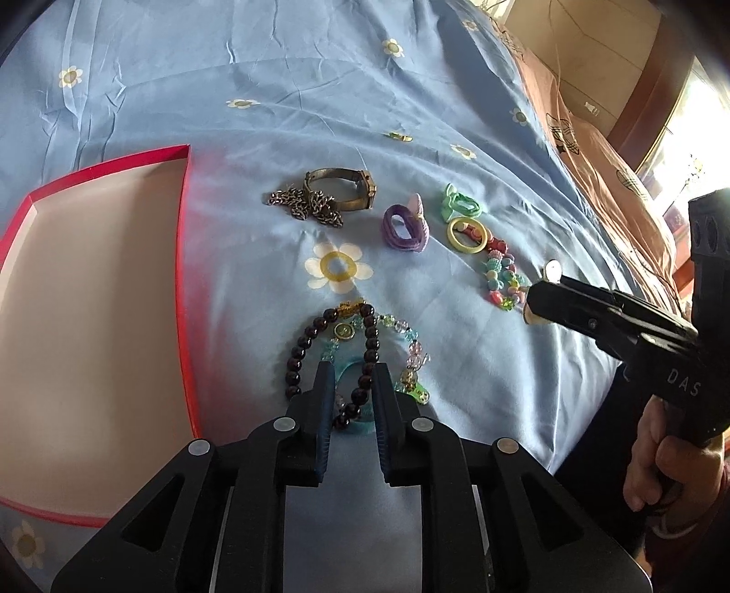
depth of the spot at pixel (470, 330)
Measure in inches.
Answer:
It's about 7.0 in away.
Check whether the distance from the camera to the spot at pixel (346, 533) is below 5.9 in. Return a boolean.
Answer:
True
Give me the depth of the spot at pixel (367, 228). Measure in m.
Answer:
It's 0.221 m away.
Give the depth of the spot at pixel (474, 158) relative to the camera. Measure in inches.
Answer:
It's roughly 14.7 in from the lens.
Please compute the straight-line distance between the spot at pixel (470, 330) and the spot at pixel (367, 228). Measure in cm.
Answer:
Looks like 11.1 cm.
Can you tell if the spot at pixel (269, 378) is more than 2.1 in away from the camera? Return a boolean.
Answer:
True
